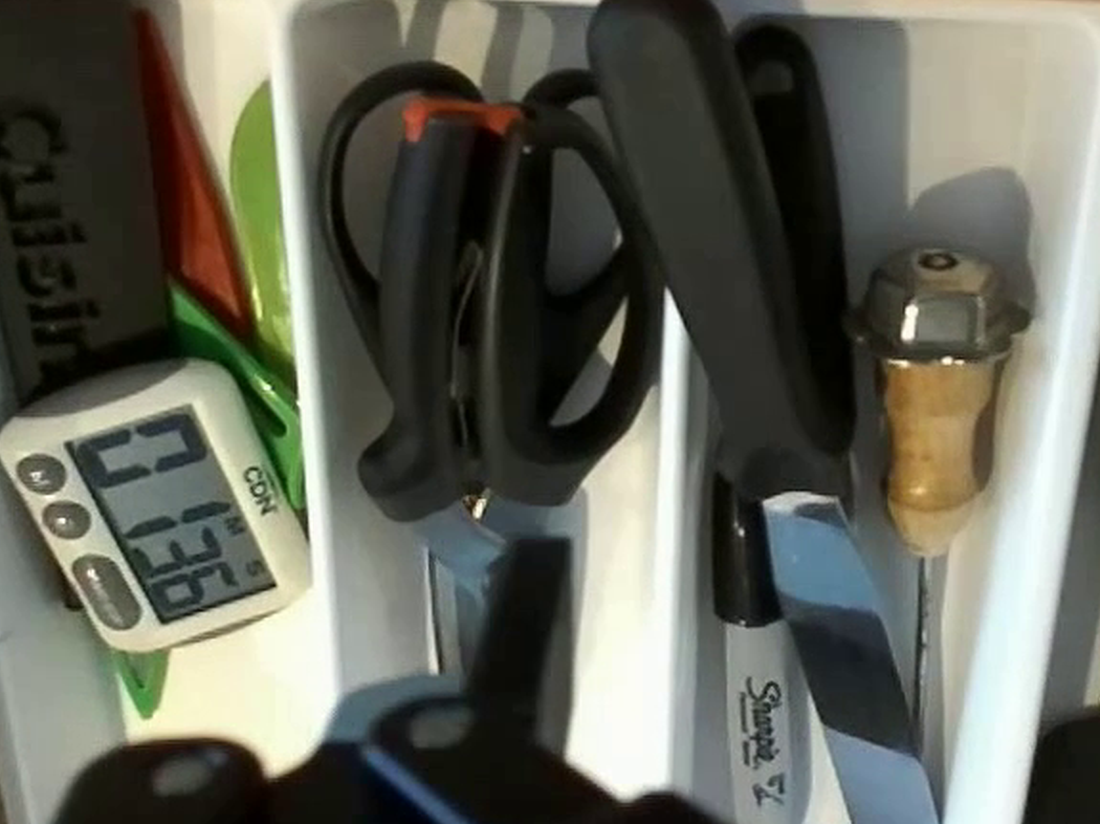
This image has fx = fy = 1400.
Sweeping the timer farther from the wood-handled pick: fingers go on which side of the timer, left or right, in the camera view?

right

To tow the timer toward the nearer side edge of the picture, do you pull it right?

no

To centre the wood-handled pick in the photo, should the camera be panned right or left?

right

